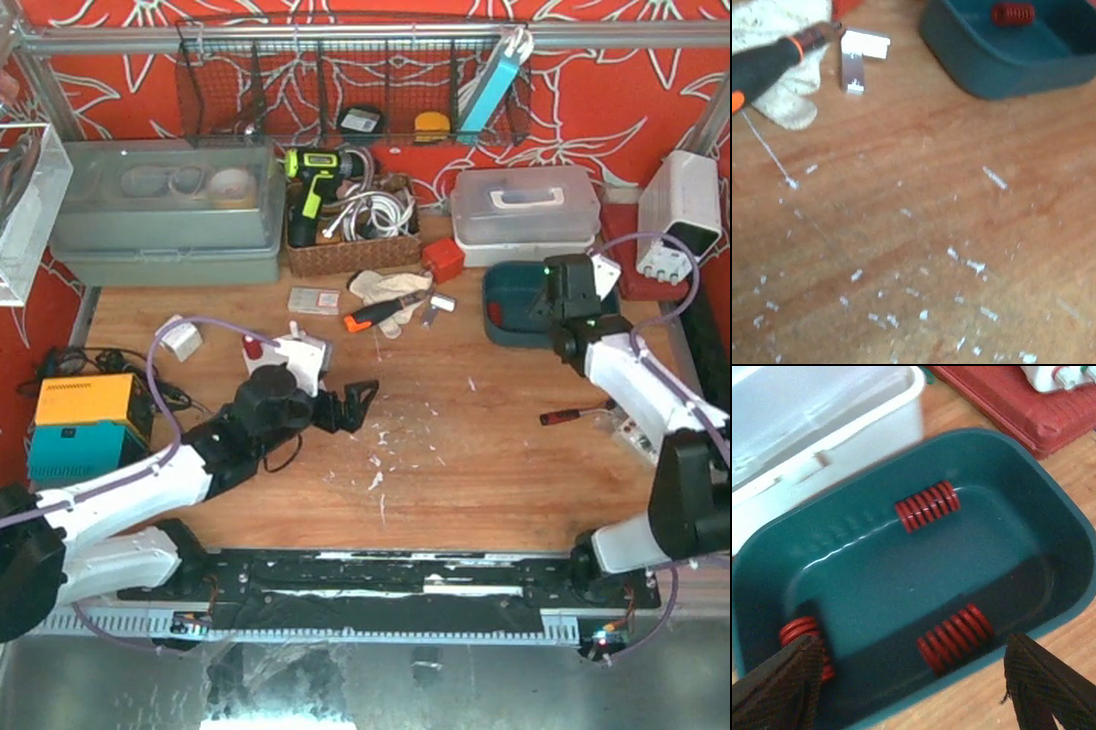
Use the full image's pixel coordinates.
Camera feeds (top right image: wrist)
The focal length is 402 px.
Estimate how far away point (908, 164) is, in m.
0.327
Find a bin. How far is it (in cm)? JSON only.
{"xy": [984, 65], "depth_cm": 37.7}
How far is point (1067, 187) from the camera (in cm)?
37.6
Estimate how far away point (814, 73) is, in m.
0.340
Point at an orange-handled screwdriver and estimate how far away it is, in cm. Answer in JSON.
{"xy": [738, 85], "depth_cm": 27.2}
